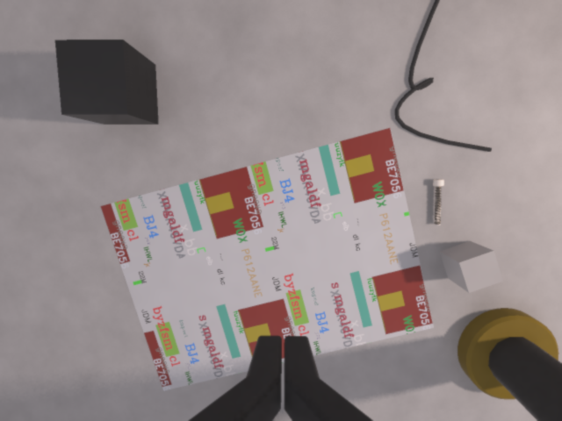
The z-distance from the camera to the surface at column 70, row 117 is 31.2 cm.
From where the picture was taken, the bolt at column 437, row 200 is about 30.9 cm away.
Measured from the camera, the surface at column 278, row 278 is 32.9 cm away.
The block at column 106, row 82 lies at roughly 24.8 cm from the camera.
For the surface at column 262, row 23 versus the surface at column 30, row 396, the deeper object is the surface at column 30, row 396.
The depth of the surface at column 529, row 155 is 30.7 cm.
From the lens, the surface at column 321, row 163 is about 31.3 cm away.
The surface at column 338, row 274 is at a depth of 32.7 cm.
